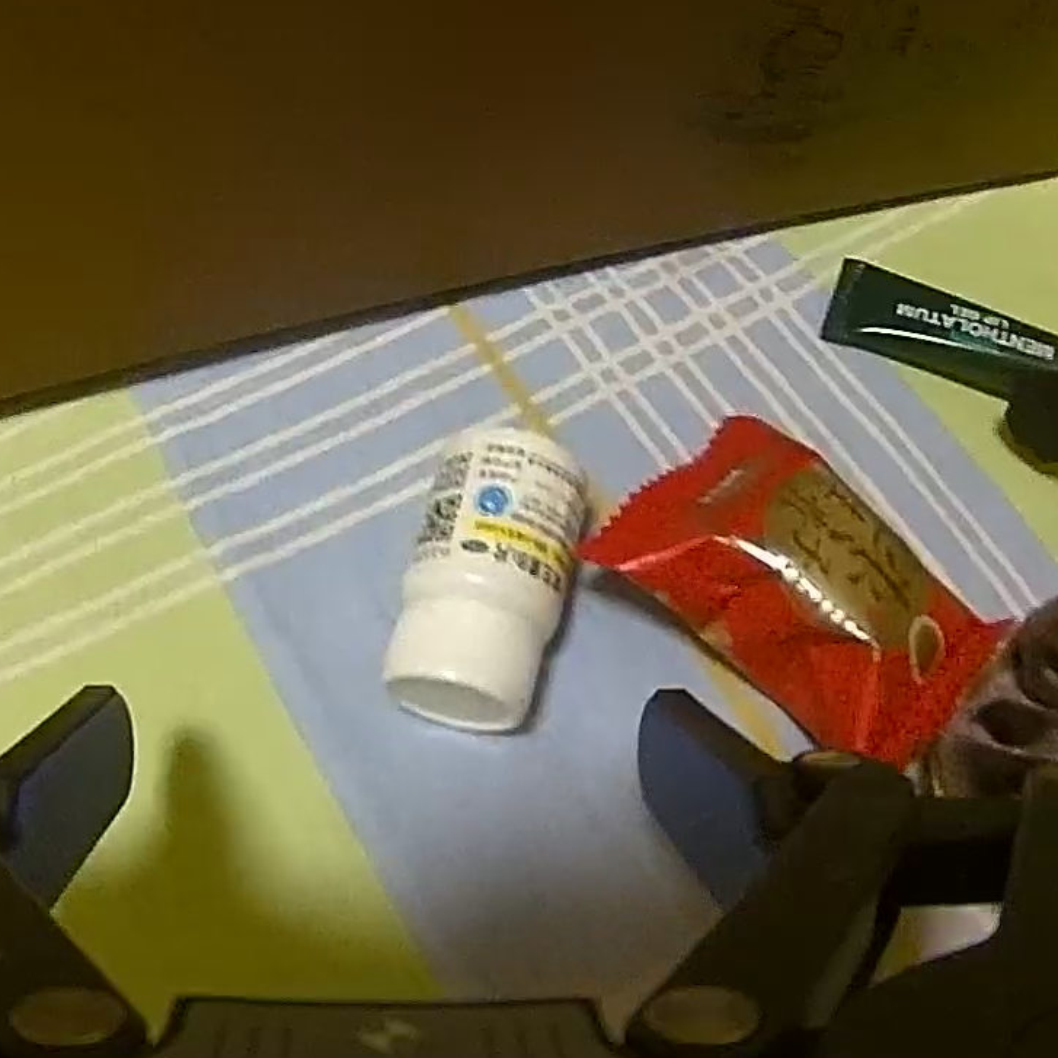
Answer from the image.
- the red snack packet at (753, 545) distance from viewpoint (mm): 170
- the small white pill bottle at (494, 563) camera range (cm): 17.4
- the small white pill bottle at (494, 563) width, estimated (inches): 1.0
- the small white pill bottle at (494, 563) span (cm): 5.2
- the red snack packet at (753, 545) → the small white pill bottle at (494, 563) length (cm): 4.3
